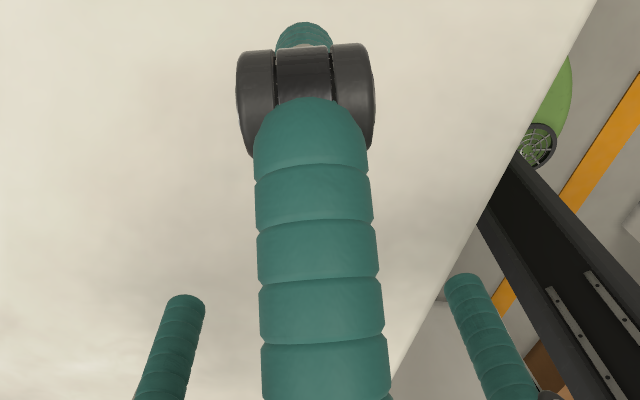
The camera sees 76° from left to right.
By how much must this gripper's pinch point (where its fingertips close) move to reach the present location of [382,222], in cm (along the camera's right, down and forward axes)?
(3.7, 0.3, 10.9)

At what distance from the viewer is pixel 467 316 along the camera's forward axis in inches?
5.19

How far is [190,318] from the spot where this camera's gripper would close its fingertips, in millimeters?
53

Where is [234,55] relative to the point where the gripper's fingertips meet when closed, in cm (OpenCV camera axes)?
(-3.8, -7.5, 4.9)

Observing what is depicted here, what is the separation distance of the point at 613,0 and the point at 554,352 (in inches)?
36.78

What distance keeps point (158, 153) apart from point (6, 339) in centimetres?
20.3

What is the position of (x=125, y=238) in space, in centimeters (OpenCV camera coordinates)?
(-11.5, 2.3, 24.0)

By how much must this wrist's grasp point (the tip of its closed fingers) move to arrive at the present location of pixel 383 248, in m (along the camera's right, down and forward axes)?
(0.040, 0.020, 0.121)

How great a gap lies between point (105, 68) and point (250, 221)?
10.5 cm

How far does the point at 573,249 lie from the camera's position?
2.117 feet

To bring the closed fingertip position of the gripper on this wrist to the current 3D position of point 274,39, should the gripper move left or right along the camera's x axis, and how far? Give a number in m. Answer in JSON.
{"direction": "left", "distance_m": 0.020}

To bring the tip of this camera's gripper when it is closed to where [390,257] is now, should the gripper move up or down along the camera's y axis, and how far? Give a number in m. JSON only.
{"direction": "down", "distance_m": 0.026}

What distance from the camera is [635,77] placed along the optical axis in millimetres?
1136

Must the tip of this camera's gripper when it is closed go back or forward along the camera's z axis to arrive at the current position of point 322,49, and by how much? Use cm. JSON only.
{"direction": "back", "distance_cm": 8.4}

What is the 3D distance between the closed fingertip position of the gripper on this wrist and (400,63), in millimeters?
98

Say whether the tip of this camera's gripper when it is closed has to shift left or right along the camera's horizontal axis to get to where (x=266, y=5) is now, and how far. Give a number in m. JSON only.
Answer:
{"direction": "left", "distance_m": 0.022}

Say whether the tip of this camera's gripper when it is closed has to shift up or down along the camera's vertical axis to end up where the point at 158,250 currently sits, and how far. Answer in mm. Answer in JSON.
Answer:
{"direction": "down", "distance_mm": 20}

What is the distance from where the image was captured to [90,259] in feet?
0.81

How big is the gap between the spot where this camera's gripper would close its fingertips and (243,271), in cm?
14.1

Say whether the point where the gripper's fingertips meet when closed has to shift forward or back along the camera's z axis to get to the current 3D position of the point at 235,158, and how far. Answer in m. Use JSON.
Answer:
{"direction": "forward", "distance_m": 0.079}
